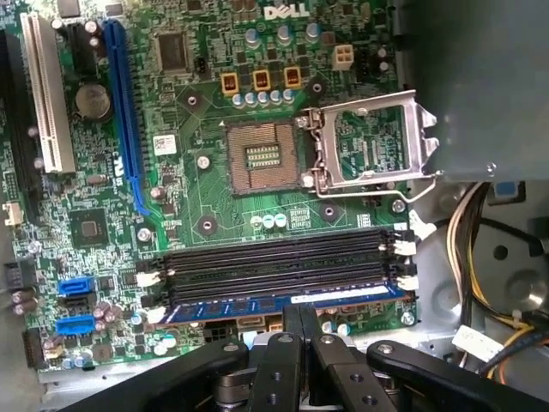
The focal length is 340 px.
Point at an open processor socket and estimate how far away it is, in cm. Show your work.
Location: (262, 158)
Edges: (259, 123), (266, 191)
Apparent size = sqrt((266 - 259)^2 + (191 - 123)^2) = 68 px
True size: about 4.1 cm
Depth = focal length * true size / apparent size = 340 * 4.1 / 68 = 20.5 cm
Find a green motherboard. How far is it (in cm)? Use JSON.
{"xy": [214, 198], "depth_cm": 20.7}
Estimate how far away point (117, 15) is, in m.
0.20
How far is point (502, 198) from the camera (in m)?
0.22
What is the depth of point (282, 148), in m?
0.20
